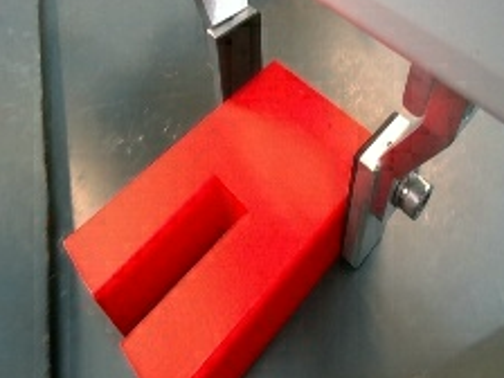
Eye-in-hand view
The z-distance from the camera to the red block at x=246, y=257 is 12 cm.
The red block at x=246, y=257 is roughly 7 cm across.
